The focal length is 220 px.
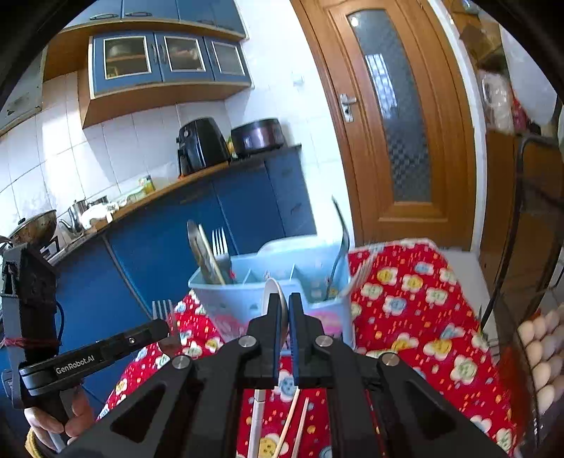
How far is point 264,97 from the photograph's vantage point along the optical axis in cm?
125.2

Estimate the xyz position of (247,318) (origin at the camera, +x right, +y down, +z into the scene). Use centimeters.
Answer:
(-4.1, 8.7, 24.2)

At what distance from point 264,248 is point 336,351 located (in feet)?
1.17

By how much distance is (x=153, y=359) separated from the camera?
0.30 metres

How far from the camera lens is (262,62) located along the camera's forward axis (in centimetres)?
109.5

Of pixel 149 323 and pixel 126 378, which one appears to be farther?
pixel 126 378

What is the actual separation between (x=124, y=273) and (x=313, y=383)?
0.67 meters

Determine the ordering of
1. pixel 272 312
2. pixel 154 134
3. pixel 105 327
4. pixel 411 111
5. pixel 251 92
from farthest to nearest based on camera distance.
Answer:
pixel 251 92 > pixel 154 134 > pixel 411 111 > pixel 105 327 > pixel 272 312

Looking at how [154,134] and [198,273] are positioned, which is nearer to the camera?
[198,273]

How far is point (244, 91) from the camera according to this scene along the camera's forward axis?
1.28 metres

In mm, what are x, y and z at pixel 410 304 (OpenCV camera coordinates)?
(199, 94, 286)

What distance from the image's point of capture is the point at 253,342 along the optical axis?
7.3cm

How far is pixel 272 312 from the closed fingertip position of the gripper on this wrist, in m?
0.03

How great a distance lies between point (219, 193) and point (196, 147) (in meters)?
0.32

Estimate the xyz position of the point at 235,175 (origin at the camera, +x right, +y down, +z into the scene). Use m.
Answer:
(-0.206, -0.303, 0.905)

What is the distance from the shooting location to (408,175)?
1.10 meters

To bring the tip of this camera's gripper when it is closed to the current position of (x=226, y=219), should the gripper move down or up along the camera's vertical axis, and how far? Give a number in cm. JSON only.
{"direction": "up", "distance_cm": 14.2}

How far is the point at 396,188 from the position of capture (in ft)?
3.85

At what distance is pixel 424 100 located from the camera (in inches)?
31.55

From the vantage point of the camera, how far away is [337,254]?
24.8 cm

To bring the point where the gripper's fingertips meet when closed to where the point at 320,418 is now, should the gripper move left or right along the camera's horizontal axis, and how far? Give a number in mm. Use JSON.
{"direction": "right", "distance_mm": 41}

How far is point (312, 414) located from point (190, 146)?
111.6cm

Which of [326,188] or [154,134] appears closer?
[154,134]

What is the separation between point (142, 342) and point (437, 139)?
1.41 m

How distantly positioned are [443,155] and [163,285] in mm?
1493

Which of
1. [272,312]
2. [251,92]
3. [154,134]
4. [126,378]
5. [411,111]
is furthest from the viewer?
[251,92]

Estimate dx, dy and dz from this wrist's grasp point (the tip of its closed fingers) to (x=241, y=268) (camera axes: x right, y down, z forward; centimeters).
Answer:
(-5.6, -0.4, 15.8)
